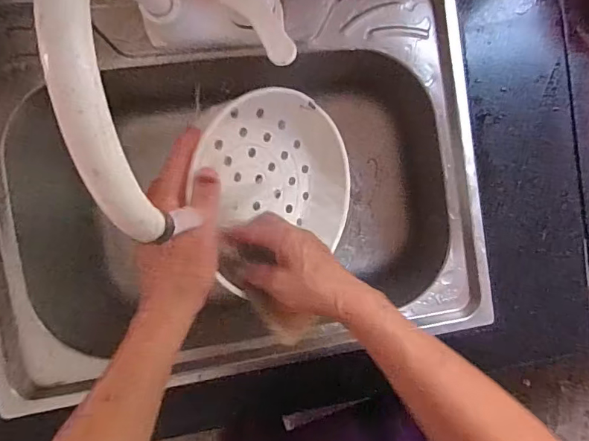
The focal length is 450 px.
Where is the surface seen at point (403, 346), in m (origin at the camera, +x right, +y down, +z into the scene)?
(0.092, 0.105, 0.371)

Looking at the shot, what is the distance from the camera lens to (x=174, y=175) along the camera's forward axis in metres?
0.40

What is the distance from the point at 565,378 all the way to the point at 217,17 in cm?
135.7

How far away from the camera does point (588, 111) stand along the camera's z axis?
488 mm

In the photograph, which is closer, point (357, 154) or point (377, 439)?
point (377, 439)

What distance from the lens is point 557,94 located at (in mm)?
490

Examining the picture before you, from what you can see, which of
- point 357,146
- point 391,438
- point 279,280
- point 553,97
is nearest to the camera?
point 279,280

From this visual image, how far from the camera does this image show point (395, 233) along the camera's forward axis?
2.252ft

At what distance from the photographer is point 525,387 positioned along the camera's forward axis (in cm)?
120.6

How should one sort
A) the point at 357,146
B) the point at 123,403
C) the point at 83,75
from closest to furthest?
the point at 83,75
the point at 123,403
the point at 357,146

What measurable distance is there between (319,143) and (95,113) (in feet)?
1.20

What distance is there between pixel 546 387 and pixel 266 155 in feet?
3.76

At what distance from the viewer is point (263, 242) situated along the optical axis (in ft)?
1.42

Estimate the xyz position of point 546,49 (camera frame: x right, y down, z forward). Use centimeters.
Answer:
(30.0, -20.5, 48.9)

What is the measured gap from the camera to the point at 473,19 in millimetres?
495

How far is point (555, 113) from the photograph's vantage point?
1.608 feet

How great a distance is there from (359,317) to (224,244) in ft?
0.47

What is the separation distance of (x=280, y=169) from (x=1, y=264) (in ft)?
0.95

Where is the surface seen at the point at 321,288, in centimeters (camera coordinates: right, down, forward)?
(2.6, 6.0, 40.2)

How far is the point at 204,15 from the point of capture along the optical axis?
440mm

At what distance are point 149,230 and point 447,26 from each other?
0.40 meters

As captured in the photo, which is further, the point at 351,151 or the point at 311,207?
the point at 351,151

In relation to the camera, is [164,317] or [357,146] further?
[357,146]
